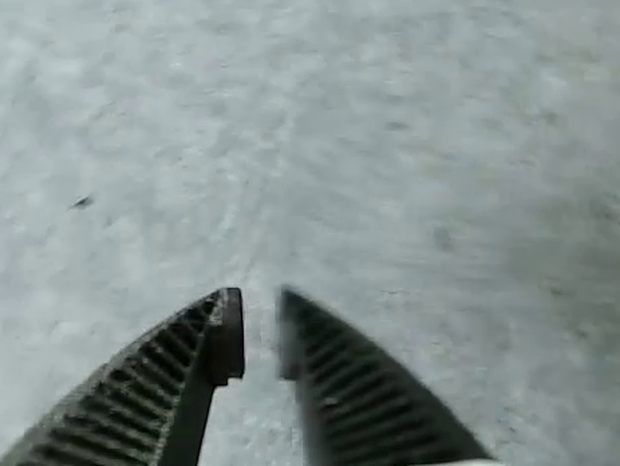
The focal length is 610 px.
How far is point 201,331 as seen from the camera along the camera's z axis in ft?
0.378

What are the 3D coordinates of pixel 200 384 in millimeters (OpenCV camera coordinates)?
(-20, 27, 109)

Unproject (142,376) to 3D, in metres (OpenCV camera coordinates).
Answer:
(-0.028, 0.024, 0.100)

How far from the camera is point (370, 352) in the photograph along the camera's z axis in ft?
0.348

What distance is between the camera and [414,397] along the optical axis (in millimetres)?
95

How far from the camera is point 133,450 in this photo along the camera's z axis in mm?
85

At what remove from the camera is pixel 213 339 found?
11.6cm

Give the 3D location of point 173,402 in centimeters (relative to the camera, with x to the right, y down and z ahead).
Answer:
(-2.1, 2.6, 9.5)

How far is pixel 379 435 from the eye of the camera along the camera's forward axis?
88mm

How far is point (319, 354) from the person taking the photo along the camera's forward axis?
0.106 metres

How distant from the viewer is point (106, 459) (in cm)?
8.2

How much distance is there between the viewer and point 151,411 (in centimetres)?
9.2
